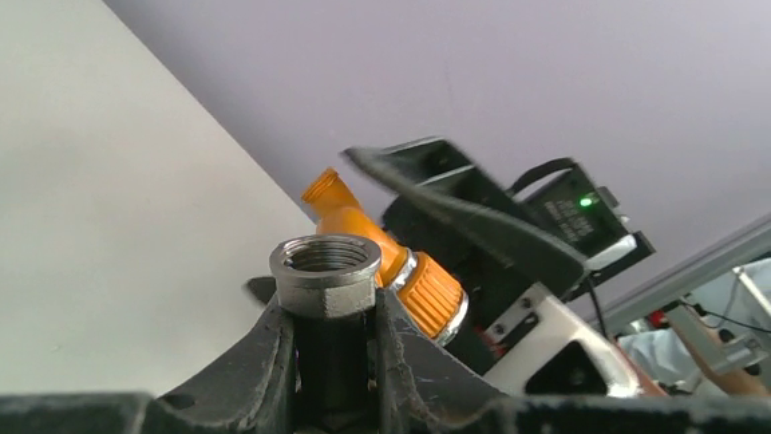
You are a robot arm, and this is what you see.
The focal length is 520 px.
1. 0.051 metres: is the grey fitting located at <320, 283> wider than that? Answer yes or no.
No
